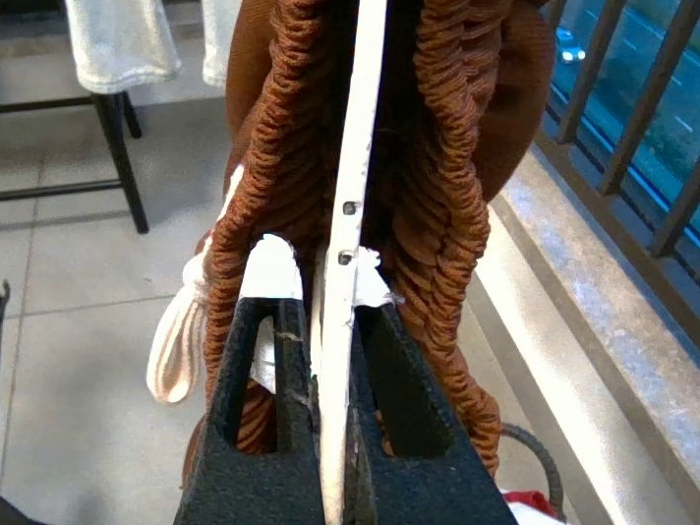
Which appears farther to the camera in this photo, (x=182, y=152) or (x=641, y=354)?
(x=182, y=152)

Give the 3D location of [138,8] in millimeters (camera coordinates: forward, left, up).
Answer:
(911, 314, 377)

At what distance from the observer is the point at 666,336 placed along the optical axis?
860 millimetres

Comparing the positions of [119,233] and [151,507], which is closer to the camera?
[151,507]

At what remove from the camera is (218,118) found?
167.2cm

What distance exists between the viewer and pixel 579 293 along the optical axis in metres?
0.917

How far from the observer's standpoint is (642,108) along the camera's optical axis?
898 millimetres

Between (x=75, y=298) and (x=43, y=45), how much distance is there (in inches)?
27.47

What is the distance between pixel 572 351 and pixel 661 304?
127mm

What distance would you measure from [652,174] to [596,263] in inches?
5.54

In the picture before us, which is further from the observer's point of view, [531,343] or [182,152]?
[182,152]

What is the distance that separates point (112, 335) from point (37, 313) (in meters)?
0.167

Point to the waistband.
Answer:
(460, 124)

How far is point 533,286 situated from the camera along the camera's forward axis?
103.3 cm

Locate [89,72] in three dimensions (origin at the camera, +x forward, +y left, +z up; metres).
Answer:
(0.937, 0.401, 0.295)

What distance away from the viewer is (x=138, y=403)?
1.038 metres

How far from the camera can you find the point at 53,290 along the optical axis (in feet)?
3.933

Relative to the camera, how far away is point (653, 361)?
32.66 inches
